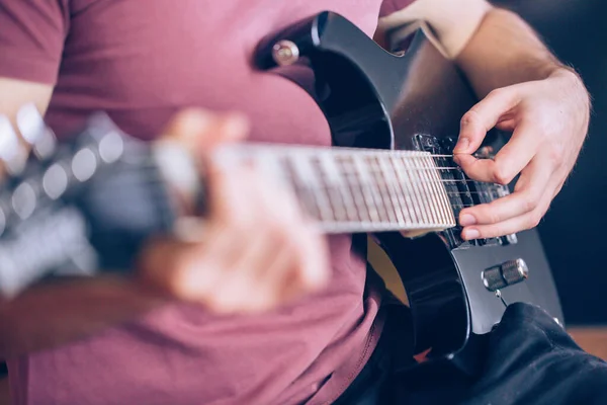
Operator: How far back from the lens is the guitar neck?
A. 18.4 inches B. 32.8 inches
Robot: A.
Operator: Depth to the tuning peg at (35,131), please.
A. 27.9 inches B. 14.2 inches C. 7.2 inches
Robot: B.
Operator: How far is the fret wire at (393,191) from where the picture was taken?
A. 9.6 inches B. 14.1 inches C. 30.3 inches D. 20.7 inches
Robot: D.
